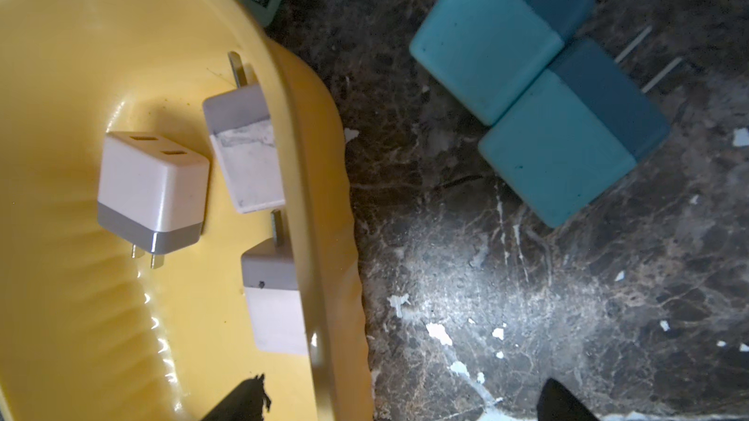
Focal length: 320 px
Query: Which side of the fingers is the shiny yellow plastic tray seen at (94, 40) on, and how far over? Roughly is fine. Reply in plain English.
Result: It comes to 12 cm left.
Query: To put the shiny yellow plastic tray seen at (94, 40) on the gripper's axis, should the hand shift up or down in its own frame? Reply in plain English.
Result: The gripper should go up.
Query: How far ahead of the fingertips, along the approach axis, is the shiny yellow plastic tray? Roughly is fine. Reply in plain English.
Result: Roughly 7 cm ahead of the tips.
